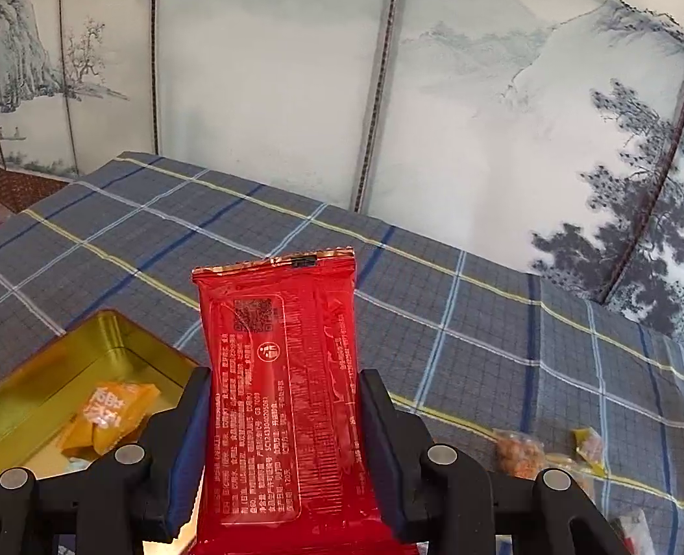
| pixel [298, 442] observed depth | 10.2 cm. |
| pixel [451, 109] rearward offset from pixel [468, 329] | 16.7 cm. |
| 3D dist pixel [298, 442] to pixel [485, 340] | 34.5 cm. |
| front-most of pixel [485, 340], pixel [331, 115] | Pixel [485, 340]. |
| pixel [124, 112] depth estimate | 82.8 cm. |
| pixel [409, 401] distance from lens | 32.9 cm. |
